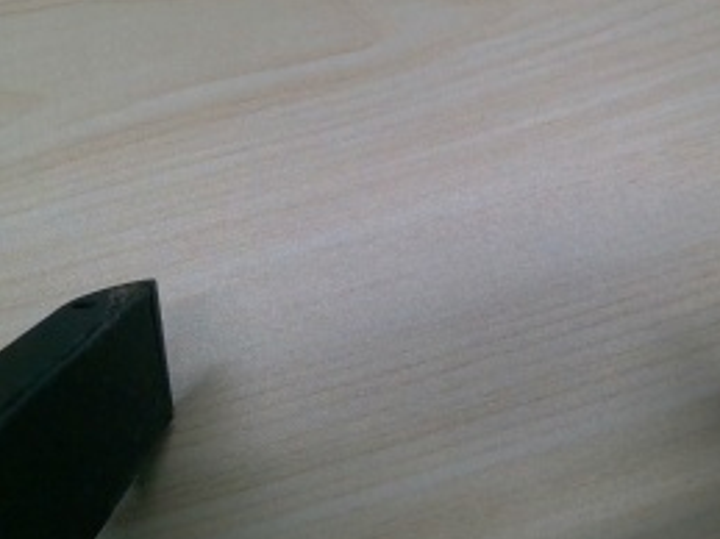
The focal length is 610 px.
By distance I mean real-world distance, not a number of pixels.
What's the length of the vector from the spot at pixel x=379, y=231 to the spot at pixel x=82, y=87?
7.6 centimetres.
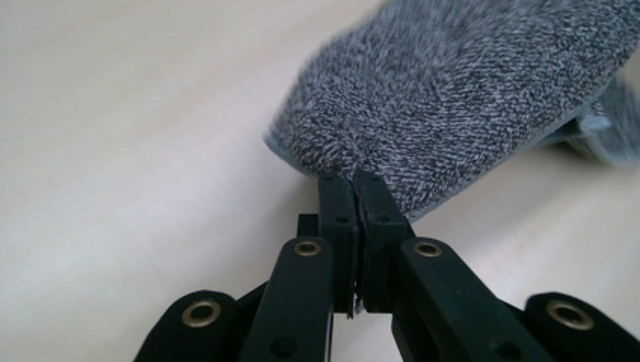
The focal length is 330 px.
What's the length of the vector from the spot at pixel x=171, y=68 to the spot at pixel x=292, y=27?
7.9 centimetres.
